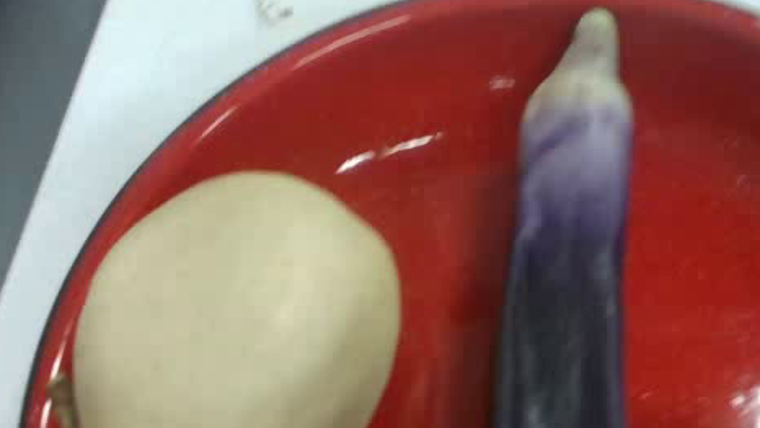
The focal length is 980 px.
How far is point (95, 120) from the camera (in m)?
0.32
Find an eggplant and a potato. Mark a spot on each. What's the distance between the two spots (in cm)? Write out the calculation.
Eggplant: pixel (563, 348), depth ≈ 22.6 cm
Potato: pixel (230, 355), depth ≈ 20.8 cm
Difference across the image ≈ 7.3 cm
Depth difference = 22.6 - 20.8 = 1.8 cm
Total distance = √(difference across the image² + depth difference²) = √(7.3² + 1.8²) = 7.5 cm
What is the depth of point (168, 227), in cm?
22.1
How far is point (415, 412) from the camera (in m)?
0.27
